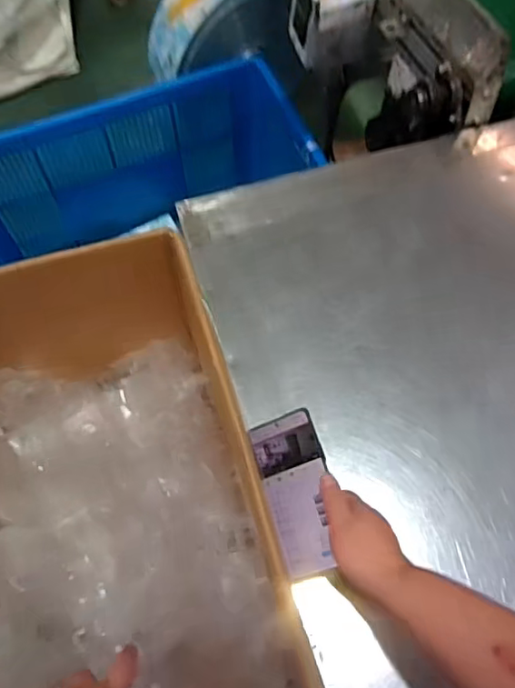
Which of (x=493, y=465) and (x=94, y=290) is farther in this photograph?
(x=94, y=290)

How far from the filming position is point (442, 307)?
69.8cm

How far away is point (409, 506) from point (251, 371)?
22.3 cm

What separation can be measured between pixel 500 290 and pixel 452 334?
8.2 cm

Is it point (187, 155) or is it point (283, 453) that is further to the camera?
point (187, 155)

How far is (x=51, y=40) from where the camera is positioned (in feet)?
6.423

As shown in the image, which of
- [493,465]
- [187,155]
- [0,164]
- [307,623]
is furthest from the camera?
[187,155]

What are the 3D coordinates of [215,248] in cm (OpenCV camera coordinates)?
(-5.5, -12.3, 75.1)

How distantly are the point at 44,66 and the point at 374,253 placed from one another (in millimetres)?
1762

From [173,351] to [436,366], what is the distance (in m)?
0.367

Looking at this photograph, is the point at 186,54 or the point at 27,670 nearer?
the point at 27,670

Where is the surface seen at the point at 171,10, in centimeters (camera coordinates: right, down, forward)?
(-23.4, -89.1, 155.3)

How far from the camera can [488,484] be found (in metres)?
0.628

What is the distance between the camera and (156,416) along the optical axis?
79.5 centimetres

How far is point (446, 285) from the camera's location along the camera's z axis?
0.703m

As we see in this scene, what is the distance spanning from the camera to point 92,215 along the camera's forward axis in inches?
59.73

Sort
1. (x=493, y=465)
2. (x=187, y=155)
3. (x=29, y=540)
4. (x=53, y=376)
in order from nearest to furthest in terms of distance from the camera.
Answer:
1. (x=493, y=465)
2. (x=29, y=540)
3. (x=53, y=376)
4. (x=187, y=155)

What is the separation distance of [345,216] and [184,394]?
0.319 metres

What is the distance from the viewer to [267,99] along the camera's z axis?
133.5 cm

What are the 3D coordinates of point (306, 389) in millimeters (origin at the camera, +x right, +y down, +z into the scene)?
(54, 52, 665)

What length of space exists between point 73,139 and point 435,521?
1180mm

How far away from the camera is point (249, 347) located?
673 mm

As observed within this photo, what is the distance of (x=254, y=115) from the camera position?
54.74 inches
